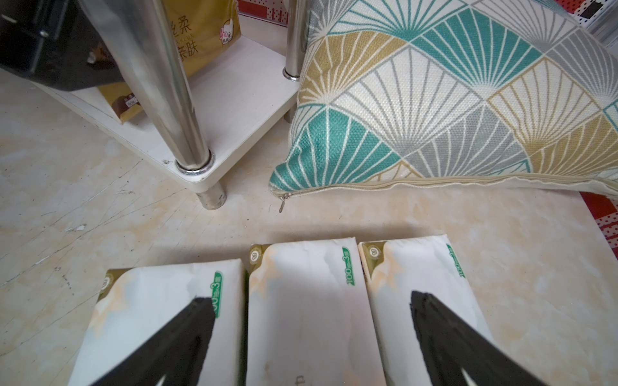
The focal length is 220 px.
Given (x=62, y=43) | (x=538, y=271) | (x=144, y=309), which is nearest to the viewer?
(x=62, y=43)

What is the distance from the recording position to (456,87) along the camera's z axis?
162mm

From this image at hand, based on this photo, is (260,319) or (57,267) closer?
(260,319)

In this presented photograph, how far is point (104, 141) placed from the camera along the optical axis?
0.257 metres

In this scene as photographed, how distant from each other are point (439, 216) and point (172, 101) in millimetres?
296

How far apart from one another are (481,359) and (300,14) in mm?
267

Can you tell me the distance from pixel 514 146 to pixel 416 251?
4.56 inches

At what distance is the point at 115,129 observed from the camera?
0.625ft

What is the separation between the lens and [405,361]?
14.2cm

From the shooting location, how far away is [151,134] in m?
0.191

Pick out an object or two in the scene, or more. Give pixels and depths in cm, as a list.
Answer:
- chrome leg (180, 117): 14.2 cm
- floor (97, 238): 20.3 cm

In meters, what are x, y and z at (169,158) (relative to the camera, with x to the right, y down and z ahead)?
(-0.121, -0.025, 0.184)

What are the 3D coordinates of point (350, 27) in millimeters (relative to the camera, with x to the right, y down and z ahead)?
(32, -124, 178)

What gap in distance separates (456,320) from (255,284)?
0.123 m

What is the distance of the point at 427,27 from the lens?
0.167 m

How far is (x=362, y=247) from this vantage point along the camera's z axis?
0.181 meters

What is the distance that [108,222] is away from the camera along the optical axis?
21.2 cm

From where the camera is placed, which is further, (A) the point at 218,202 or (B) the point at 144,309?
(A) the point at 218,202
